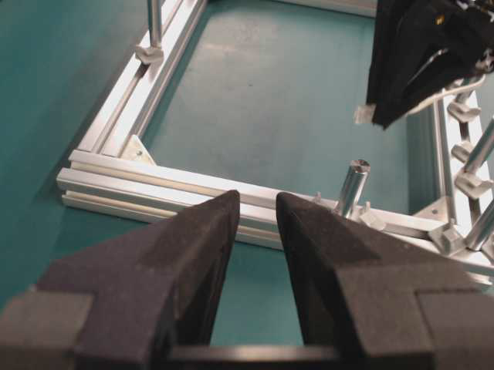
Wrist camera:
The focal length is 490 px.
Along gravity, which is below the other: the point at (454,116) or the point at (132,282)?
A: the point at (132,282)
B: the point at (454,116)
B
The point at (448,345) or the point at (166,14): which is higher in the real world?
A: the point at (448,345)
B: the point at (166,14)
A
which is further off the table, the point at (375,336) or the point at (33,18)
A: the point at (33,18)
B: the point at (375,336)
B
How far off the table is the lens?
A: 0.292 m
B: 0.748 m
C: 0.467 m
A
